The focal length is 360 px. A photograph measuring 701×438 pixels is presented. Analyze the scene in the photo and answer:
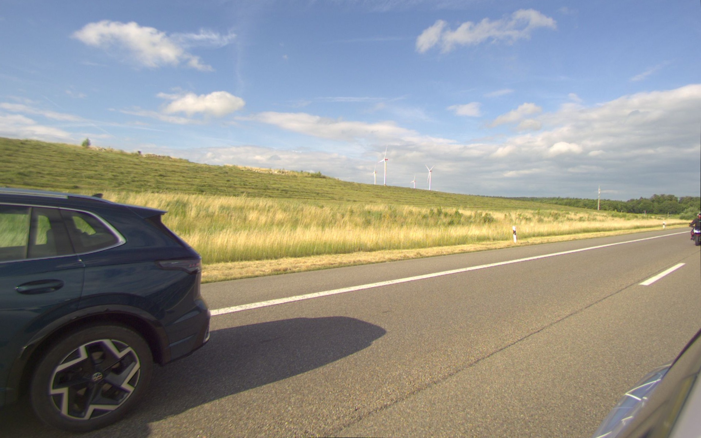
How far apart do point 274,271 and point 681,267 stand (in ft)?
38.6

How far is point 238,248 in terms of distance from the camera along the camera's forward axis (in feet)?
41.8

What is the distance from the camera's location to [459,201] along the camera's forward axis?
79737 mm

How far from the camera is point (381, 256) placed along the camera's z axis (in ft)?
42.8

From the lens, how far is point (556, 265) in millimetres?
10768

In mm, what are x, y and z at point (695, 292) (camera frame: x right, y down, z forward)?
(6768, 1452, 7019)

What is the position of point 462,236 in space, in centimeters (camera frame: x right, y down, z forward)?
(712, 125, 2208)

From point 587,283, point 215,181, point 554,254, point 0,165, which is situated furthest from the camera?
point 215,181

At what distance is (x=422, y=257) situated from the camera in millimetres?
13369

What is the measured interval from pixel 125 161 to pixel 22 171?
23.7 m

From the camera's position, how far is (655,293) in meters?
6.96

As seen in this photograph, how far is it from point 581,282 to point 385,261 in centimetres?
559

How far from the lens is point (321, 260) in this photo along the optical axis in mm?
12295

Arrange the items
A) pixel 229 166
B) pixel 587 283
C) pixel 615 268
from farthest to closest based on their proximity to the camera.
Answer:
pixel 229 166 > pixel 615 268 > pixel 587 283

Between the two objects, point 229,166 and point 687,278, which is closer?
point 687,278

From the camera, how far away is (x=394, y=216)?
36.9 m

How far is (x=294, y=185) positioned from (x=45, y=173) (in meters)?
30.8

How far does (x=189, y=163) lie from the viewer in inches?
2762

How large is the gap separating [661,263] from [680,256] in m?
3.31

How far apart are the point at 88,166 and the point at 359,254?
4267cm

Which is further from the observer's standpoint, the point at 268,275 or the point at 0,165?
the point at 0,165

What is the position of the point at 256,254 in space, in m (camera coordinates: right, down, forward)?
(-3.18, 1.36, 12.93)

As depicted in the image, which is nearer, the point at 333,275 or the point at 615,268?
the point at 333,275
